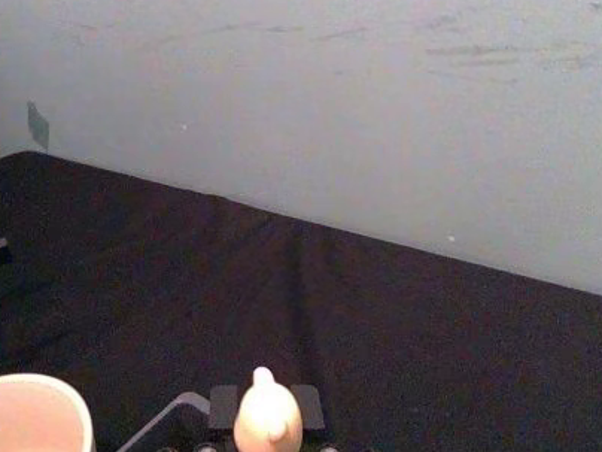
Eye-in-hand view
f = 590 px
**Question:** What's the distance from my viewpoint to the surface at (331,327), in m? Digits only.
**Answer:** 0.415

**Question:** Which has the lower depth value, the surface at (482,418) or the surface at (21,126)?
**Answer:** surface at (482,418)

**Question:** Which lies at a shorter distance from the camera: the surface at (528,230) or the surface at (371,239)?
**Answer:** surface at (528,230)

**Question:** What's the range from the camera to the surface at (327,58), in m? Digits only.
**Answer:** 0.447

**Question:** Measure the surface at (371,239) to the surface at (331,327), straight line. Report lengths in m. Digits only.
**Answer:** 0.108

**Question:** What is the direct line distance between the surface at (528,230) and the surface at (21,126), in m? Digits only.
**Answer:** 0.735

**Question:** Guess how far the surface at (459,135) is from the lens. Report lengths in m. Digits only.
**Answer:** 0.414

